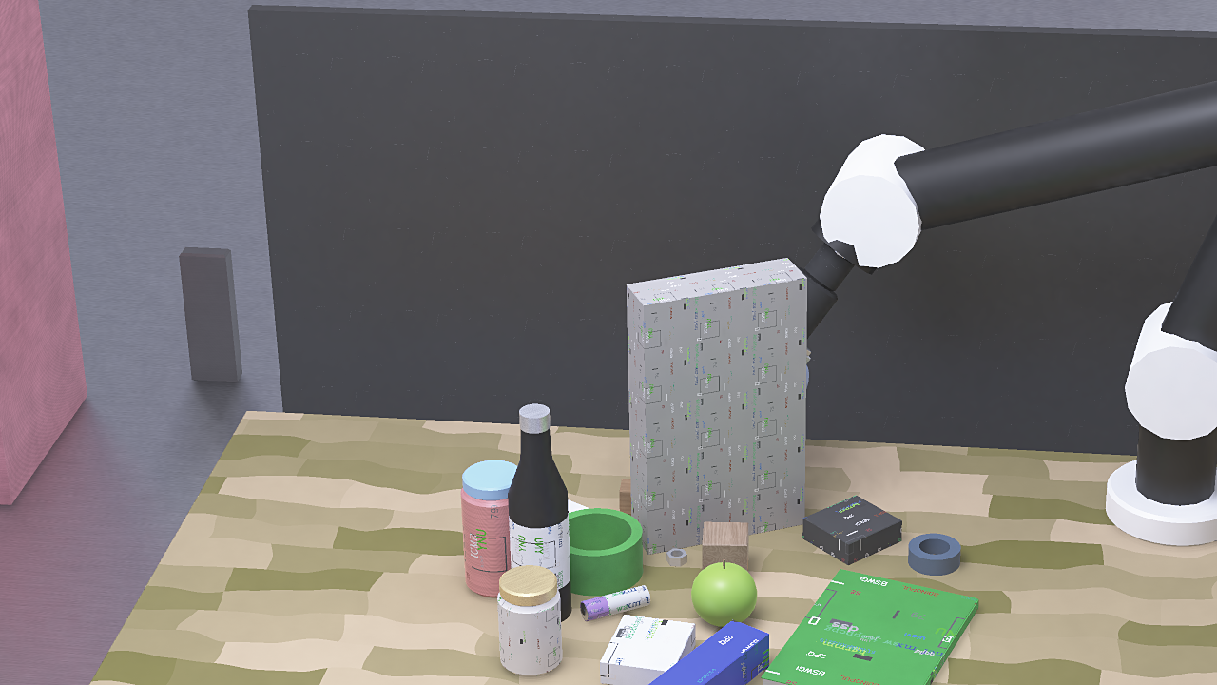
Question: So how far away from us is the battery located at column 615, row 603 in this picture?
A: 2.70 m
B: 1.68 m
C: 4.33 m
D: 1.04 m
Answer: A

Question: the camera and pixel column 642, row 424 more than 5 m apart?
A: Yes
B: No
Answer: B

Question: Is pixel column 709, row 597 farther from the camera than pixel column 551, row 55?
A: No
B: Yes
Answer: A

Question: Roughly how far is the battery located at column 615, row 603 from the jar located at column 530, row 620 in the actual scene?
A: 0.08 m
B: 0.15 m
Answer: B

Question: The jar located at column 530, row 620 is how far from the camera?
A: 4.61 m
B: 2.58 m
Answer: B

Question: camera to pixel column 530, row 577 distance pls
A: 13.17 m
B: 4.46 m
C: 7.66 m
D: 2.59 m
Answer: D

